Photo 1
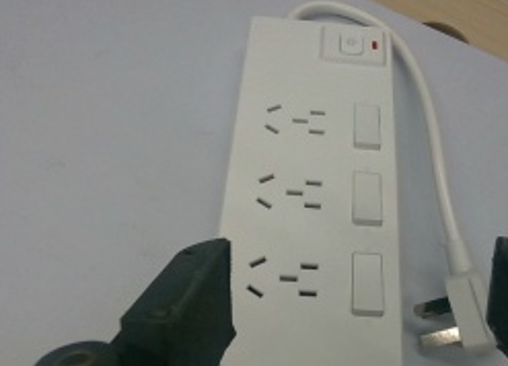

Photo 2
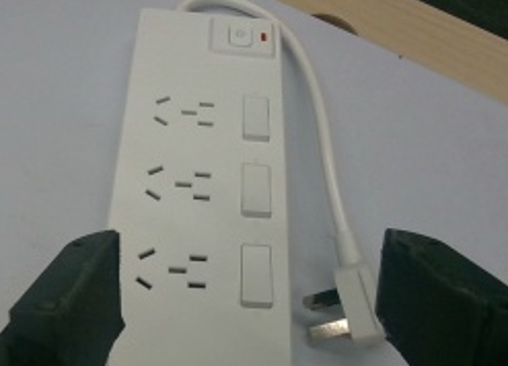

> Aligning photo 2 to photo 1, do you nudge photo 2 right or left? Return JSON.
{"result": "right"}
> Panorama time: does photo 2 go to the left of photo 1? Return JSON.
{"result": "no"}
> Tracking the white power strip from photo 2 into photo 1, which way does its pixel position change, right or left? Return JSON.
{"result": "right"}
